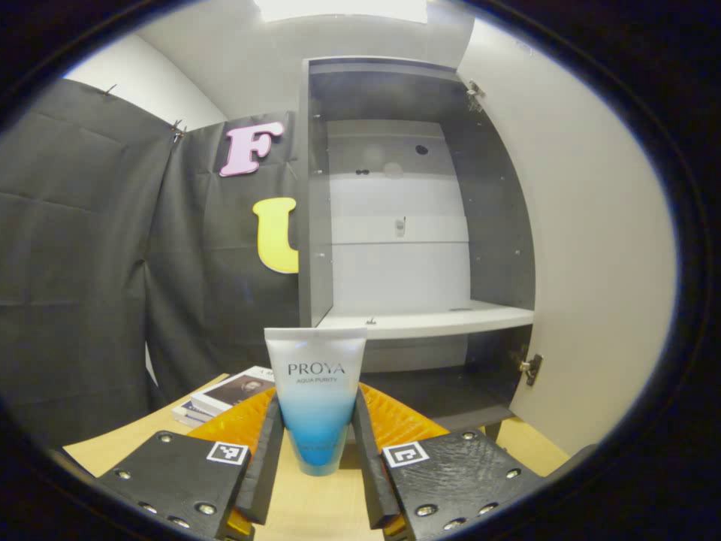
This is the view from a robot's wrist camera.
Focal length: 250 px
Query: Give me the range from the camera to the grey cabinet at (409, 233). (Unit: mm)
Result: Close to 622 mm.
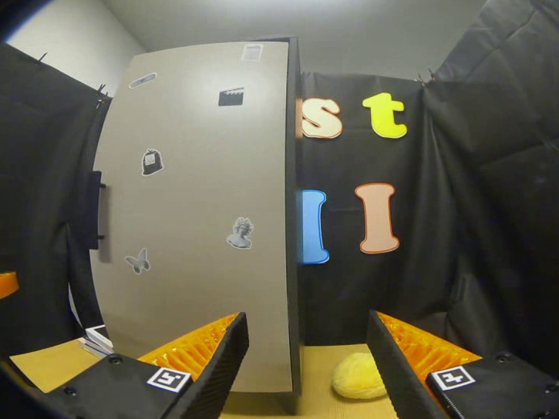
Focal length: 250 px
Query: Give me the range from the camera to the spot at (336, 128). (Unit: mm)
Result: Close to 998 mm.
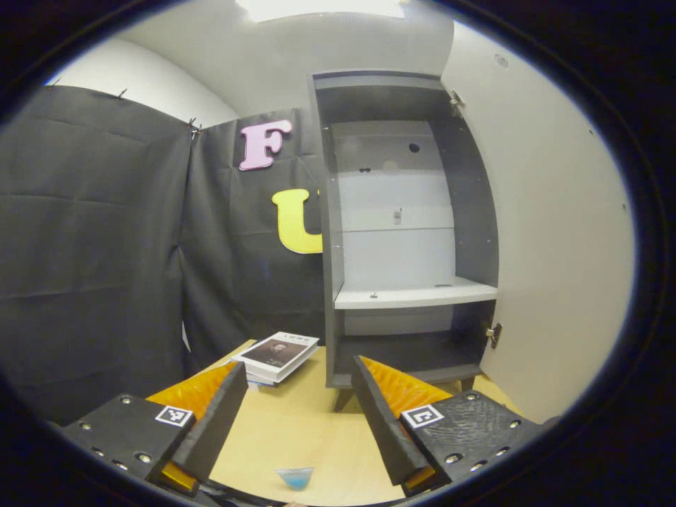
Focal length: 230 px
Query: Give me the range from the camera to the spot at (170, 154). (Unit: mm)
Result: Close to 925 mm.
